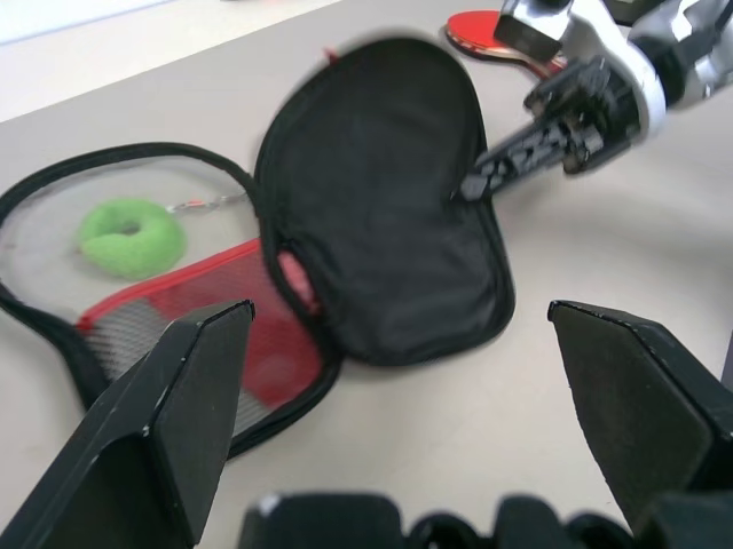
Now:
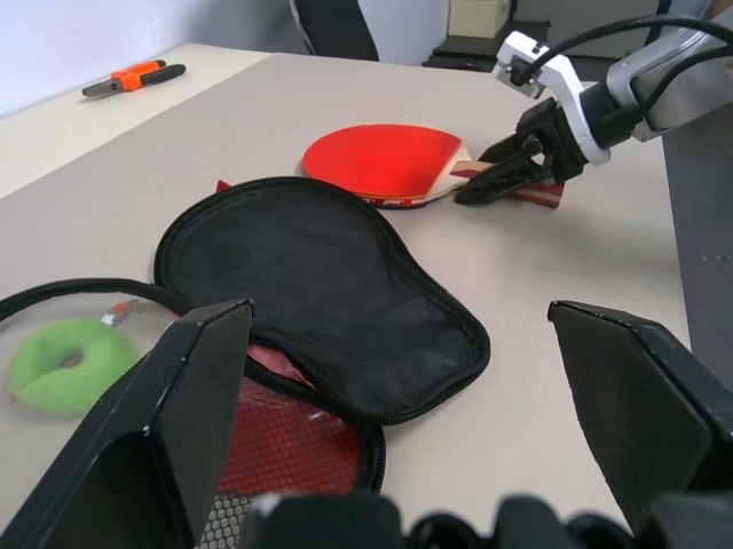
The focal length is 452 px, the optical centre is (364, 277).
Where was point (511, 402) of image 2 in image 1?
hidden
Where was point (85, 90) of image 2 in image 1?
out of view
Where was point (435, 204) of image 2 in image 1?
hidden
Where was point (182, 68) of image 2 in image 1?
out of view
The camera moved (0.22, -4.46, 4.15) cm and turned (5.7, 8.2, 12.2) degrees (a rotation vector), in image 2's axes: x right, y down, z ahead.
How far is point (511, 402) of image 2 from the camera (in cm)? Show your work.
In image 1: hidden, so can't triangulate
Depth ≈ 25.9 cm
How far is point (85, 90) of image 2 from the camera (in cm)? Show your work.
In image 1: out of view, so can't triangulate
Depth ≈ 66.0 cm
